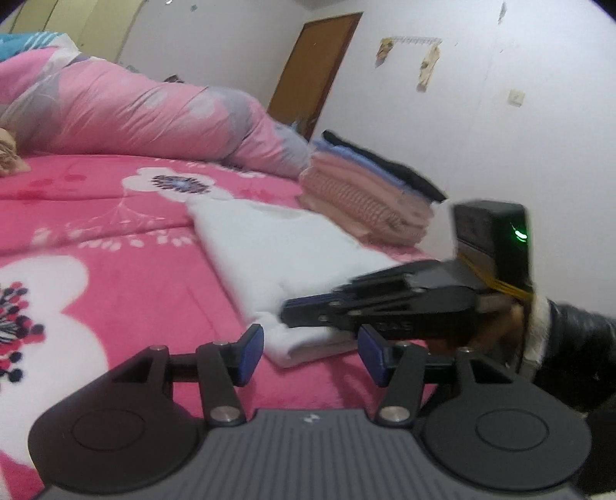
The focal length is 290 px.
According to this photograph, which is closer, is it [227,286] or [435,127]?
[227,286]

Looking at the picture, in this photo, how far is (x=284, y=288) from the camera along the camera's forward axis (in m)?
0.231

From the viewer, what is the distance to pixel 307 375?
0.184 m

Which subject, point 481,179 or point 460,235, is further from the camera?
point 481,179

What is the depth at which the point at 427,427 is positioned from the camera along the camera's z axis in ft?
0.176

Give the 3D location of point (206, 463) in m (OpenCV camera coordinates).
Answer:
(-0.021, 0.041, 0.044)

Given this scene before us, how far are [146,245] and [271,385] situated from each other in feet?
0.636

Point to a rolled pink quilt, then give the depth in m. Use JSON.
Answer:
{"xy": [135, 112], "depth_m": 0.533}

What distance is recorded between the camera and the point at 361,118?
1.815 meters

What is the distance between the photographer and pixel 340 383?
0.186 m

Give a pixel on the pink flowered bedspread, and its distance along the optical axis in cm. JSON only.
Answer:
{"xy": [116, 269], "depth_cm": 20.4}

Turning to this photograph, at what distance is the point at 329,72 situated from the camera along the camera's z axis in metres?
2.003

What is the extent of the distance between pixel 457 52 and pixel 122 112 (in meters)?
1.744

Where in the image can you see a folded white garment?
[270, 254]

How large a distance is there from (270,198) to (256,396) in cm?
58.8

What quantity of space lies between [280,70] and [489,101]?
221.3 cm

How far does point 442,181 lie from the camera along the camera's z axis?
1.385 m

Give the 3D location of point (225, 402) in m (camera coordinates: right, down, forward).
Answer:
(-0.022, 0.036, 0.065)

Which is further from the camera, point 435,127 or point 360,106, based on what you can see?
point 360,106

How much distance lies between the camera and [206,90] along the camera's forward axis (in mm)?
743
